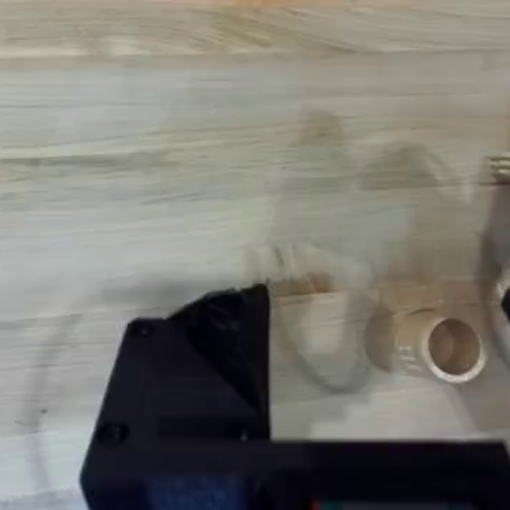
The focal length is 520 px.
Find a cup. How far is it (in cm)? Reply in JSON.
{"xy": [449, 335], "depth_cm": 44.3}
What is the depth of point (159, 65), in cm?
47.0
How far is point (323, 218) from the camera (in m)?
0.471
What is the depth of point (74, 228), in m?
0.440
